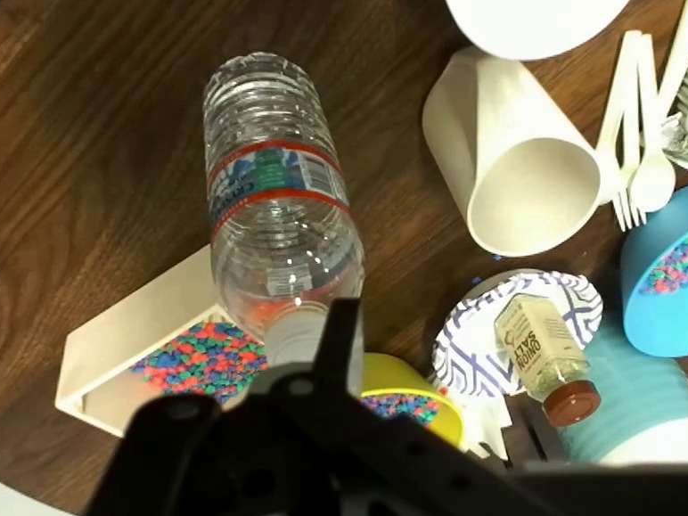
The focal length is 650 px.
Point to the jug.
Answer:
(516, 159)

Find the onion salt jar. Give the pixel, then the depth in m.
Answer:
(538, 337), 0.507 m

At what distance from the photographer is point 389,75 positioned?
15.47 inches

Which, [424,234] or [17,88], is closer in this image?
[17,88]

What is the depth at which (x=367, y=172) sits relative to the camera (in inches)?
17.37

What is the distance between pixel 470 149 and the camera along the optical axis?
33.6 centimetres

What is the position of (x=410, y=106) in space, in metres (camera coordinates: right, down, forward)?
(0.042, -0.096, 0.410)

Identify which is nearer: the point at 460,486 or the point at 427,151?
the point at 460,486

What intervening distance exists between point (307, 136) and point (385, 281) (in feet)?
0.74

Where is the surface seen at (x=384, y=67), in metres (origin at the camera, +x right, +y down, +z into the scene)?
(0.025, -0.115, 0.389)

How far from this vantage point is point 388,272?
51.2 cm

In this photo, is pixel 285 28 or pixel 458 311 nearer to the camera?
pixel 285 28

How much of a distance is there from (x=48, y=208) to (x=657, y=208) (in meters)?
0.43

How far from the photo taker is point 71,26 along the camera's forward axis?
0.35 metres

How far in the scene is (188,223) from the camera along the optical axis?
446 mm

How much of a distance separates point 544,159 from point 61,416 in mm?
430

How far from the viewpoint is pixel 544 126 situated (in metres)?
0.32

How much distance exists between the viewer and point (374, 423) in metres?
0.10

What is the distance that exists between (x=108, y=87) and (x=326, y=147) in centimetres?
13.9
